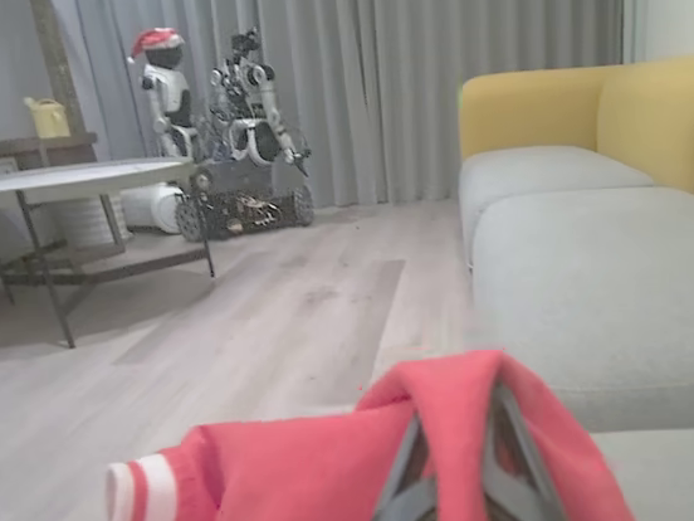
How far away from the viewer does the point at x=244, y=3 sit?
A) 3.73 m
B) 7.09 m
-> A
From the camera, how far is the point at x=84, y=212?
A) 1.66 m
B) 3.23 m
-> B
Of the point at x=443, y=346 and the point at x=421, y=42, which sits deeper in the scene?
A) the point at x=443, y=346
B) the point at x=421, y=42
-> B
